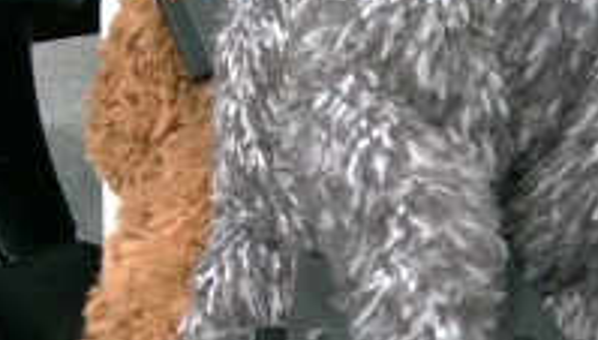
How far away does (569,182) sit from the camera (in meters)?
0.092

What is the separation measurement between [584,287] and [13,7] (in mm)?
388

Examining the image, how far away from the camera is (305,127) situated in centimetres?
9.1

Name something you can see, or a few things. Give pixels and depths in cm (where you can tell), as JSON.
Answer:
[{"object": "grey garment", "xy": [479, 109], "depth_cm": 8.6}, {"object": "bear", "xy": [133, 154]}]

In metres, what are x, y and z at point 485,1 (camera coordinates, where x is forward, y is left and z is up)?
(0.088, -0.025, 0.022)

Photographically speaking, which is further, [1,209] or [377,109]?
[1,209]

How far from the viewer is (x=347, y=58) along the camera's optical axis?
8.9 cm

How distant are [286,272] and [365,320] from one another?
0.093 feet

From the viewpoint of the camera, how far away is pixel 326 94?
89 mm

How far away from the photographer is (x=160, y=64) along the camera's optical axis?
214mm

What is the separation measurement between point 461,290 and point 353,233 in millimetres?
16

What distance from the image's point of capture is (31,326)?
0.350 m

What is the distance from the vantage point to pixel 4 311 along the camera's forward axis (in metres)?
0.351

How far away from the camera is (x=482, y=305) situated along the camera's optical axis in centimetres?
7.1

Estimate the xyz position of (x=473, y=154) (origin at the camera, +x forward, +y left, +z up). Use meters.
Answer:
(0.086, -0.023, 0.002)

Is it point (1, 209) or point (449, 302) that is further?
point (1, 209)

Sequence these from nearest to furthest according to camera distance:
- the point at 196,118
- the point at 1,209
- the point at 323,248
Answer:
the point at 323,248 → the point at 196,118 → the point at 1,209
